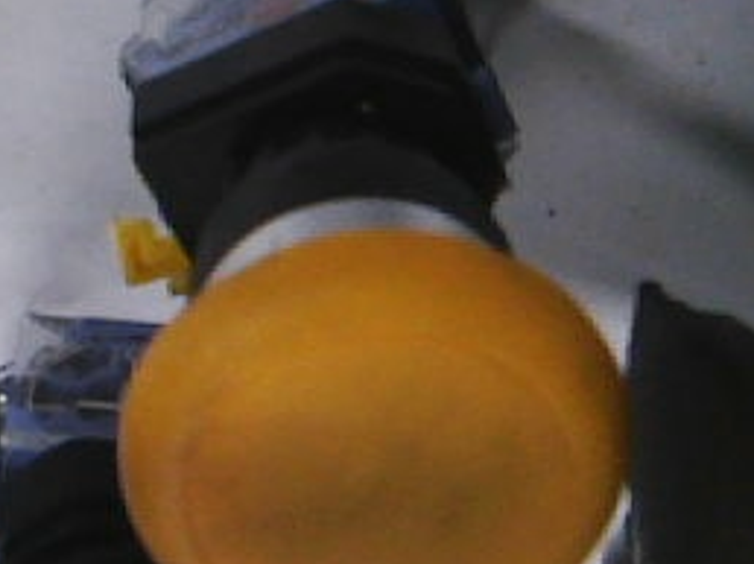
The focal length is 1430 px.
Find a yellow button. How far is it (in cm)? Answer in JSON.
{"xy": [372, 431], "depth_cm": 10.3}
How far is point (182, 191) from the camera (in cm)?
14.3
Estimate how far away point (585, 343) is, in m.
0.104
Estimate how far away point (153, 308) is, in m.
0.190
